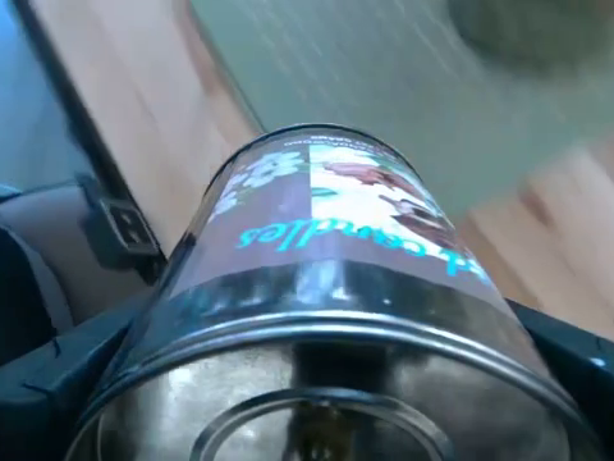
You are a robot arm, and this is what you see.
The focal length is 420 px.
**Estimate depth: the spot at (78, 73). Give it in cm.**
38.2 cm

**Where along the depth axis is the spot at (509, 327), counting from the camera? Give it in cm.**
6.8 cm

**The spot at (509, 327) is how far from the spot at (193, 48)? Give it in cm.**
37.5 cm

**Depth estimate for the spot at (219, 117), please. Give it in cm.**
35.8 cm

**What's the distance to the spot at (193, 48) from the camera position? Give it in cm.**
36.8 cm

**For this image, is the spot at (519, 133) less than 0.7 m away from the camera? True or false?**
true

